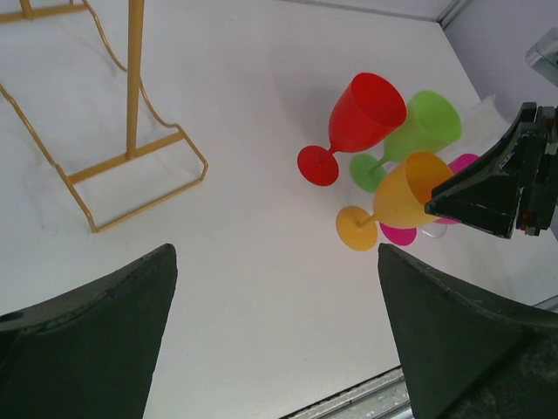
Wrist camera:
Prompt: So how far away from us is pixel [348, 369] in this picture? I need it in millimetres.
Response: 446 mm.

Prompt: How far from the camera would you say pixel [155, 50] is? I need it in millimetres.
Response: 534 mm.

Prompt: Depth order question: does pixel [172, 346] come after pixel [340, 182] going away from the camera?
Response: No.

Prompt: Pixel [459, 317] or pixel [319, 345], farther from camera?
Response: Pixel [319, 345].

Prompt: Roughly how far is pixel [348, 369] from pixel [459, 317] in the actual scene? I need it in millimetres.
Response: 411 mm.

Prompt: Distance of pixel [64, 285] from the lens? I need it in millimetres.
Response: 370 mm.

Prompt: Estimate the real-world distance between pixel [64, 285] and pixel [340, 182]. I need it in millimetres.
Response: 409 mm.

